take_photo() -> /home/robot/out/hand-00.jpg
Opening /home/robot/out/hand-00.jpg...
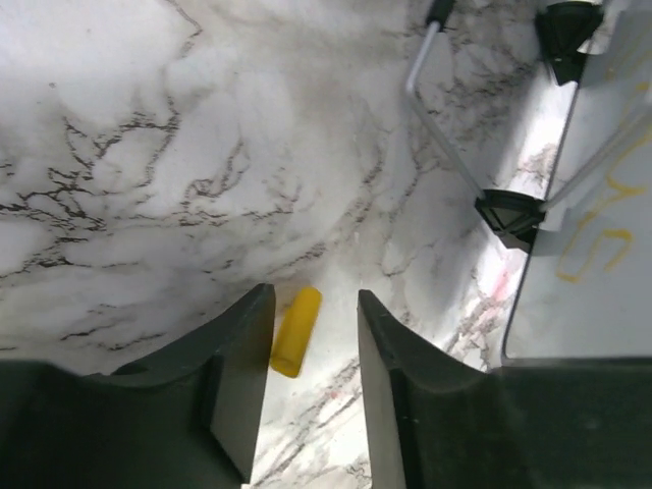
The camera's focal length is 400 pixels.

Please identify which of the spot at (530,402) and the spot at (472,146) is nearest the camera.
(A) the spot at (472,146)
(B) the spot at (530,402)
(B)

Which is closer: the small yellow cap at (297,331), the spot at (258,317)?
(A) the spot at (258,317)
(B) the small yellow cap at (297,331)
(A)

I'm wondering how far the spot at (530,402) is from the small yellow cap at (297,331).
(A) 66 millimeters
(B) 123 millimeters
(B)

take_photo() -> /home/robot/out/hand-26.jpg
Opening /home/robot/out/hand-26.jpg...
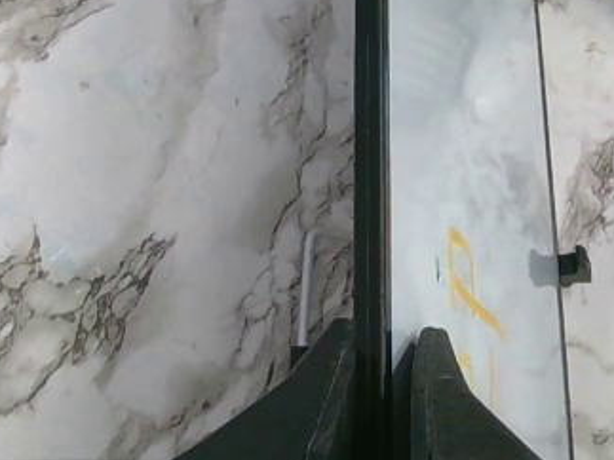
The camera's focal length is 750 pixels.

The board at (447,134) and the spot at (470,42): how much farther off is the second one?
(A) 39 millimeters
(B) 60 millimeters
(A)

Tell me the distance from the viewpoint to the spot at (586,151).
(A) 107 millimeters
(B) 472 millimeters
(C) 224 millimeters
(B)

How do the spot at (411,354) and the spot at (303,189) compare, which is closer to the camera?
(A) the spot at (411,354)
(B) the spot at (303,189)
(A)

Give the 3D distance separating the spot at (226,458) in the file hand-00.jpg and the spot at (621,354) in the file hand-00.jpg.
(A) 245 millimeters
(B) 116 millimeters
(B)

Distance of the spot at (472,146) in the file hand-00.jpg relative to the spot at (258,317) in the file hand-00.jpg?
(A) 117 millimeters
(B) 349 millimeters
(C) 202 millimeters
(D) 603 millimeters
(C)

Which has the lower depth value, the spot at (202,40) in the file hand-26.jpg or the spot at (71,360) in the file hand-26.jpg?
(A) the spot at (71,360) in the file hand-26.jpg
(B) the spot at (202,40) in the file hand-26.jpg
(A)

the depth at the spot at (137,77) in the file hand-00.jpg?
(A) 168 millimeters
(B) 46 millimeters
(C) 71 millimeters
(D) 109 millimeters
(D)

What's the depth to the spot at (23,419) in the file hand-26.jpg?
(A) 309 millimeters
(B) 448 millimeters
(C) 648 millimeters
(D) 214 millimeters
(A)

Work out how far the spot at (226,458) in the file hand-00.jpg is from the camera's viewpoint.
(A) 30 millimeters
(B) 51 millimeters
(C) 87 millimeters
(C)

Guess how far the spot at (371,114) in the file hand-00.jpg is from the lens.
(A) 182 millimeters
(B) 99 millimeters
(A)

